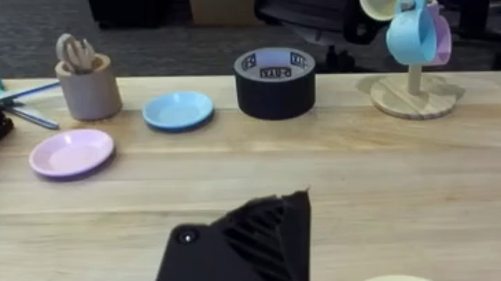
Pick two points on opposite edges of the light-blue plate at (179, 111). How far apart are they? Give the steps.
True size ≈ 8.0 cm
Edge pixels: (143, 110), (213, 110)
Size in pixels = 213 - 143 = 70 px
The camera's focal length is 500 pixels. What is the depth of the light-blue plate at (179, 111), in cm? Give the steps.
Depth = focal length * true size / size in pixels = 500 * 8.0 / 70 = 57.1 cm
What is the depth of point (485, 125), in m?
0.556
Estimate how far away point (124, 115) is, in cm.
58.0
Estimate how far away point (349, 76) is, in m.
0.656
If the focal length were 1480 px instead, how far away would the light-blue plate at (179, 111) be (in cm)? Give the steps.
Depth = focal length * true size / size in pixels = 1480 * 8.0 / 70 = 169.1 cm
